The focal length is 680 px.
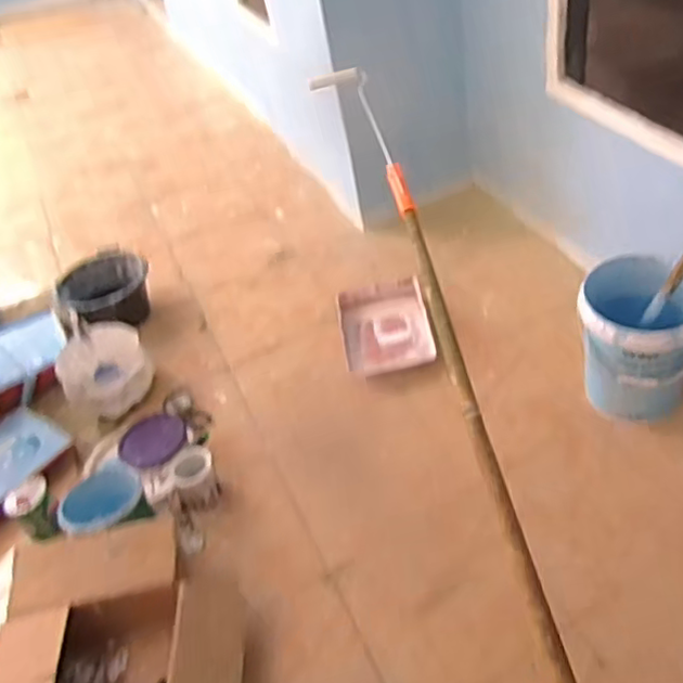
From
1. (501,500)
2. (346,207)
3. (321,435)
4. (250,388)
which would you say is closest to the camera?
(501,500)

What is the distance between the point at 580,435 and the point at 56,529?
136.1 centimetres

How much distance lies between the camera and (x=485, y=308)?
7.372 feet

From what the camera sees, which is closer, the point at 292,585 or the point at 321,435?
the point at 292,585

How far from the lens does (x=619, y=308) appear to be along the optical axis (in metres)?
1.737

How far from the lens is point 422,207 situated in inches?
106.53

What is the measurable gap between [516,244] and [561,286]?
0.292m

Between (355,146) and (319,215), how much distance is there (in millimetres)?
395

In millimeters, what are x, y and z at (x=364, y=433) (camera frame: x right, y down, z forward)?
(80, 253, 1986)

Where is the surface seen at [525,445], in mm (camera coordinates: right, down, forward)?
(494, 270, 1782)

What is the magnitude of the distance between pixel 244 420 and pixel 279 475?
0.840 ft

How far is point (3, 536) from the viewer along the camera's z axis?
1.939 meters

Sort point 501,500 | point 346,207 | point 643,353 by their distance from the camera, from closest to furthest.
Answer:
point 501,500 < point 643,353 < point 346,207

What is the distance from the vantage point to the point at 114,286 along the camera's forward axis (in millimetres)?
2447

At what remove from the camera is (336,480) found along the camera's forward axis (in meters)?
1.910

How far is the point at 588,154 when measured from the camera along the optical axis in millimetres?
2379

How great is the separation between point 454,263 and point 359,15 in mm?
949

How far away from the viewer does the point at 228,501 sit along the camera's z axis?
1964mm

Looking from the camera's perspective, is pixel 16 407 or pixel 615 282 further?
pixel 16 407

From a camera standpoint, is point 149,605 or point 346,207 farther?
point 346,207

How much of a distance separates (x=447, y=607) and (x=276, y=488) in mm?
570

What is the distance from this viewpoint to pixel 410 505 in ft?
5.876

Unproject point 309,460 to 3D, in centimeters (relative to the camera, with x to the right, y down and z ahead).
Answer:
(-7.3, 32.4, 199.6)
